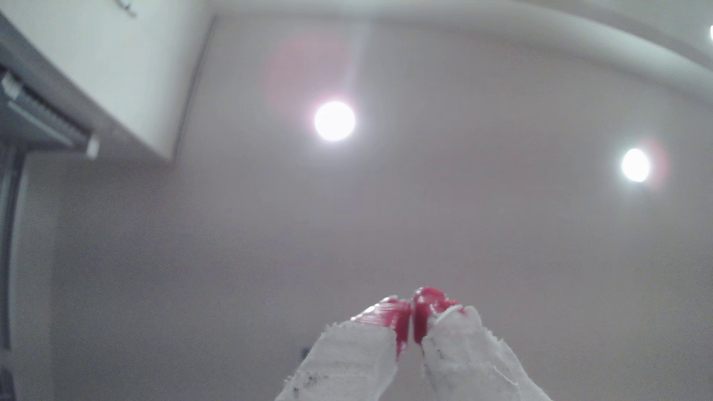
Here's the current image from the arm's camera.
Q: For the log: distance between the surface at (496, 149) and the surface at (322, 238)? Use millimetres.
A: 489 millimetres.
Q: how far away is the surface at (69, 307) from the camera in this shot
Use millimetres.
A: 1059 millimetres.
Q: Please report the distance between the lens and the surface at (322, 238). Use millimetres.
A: 1093 millimetres.
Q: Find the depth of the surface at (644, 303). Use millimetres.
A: 1052 millimetres.
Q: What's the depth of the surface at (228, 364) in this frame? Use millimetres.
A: 1042 millimetres.
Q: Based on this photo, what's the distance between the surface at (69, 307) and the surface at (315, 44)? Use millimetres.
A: 1083 millimetres.
